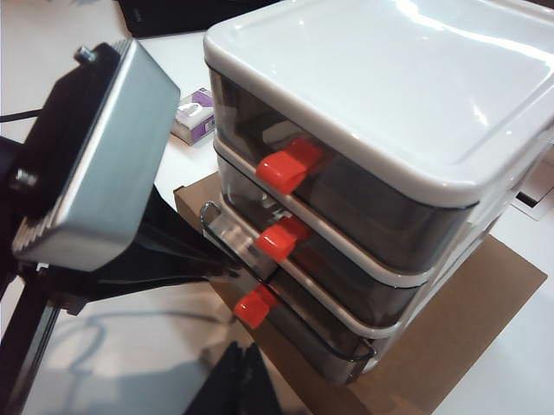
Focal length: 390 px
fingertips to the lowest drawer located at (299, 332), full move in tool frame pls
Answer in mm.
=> 17 mm right, then 92 mm down, then 88 mm forward
